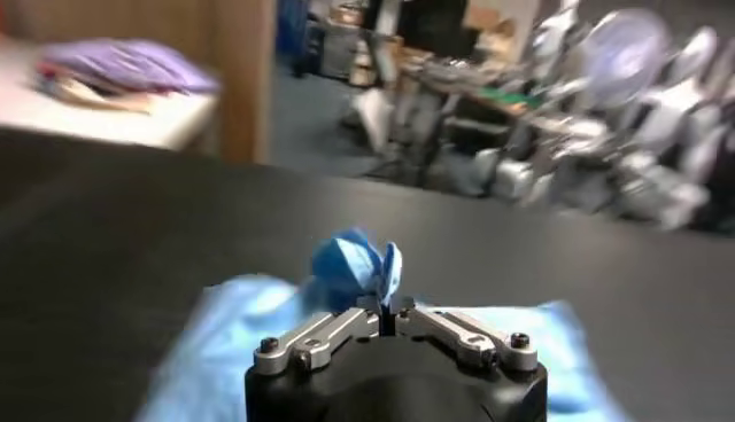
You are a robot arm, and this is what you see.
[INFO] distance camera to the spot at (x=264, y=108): 99.1 cm.
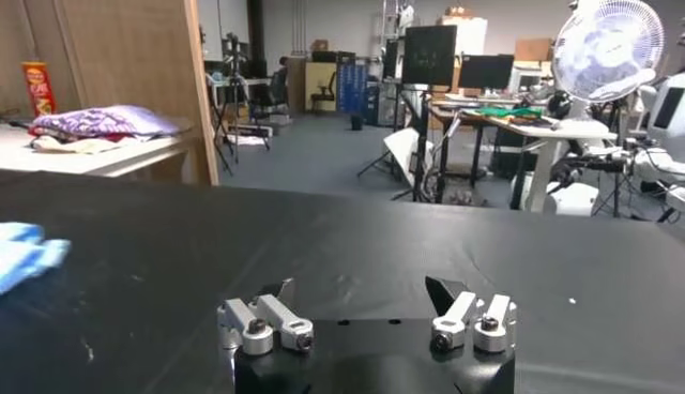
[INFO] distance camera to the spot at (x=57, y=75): 137.7 cm.
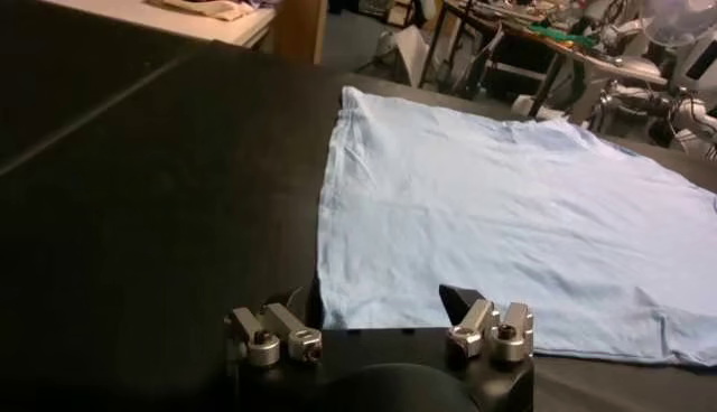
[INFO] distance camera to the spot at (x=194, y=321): 21.0 cm.
